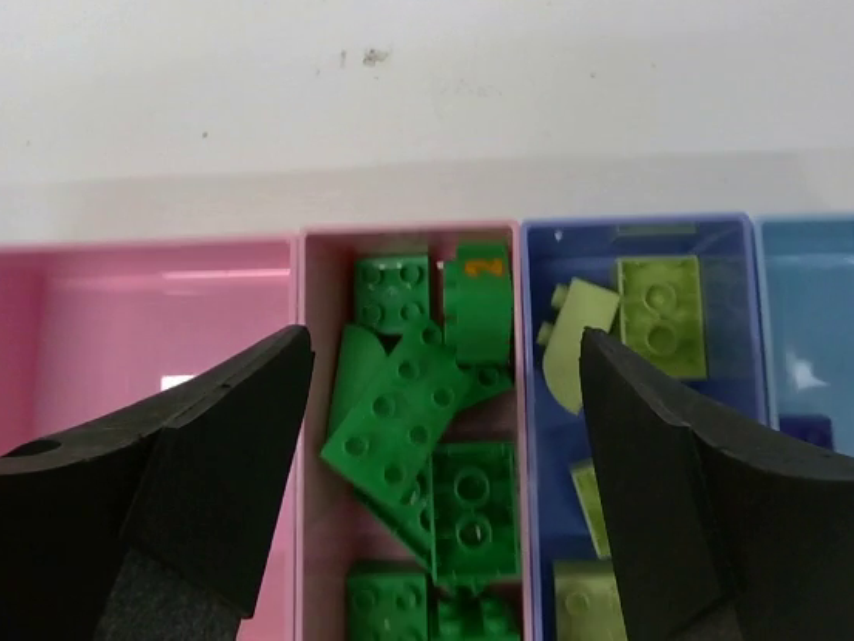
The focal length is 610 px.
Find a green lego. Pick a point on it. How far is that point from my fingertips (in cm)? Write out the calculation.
Where the fingertips would meet: pixel (442, 343), depth ≈ 14.9 cm
Green lego: pixel (660, 286), depth ≈ 23.9 cm
Ahead = object depth - fingertip depth = 23.9 - 14.9 = 9.0 cm
Right of the fingertips ≈ 8.2 cm
Down from the fingertips ≈ -1.1 cm
Distance = √(ahead² + right² + down²) = √(9.0² + 8.2² + (-1.1)²) = 12.2 cm
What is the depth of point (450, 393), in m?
0.216
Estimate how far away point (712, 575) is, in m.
0.067
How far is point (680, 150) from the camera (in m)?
0.271
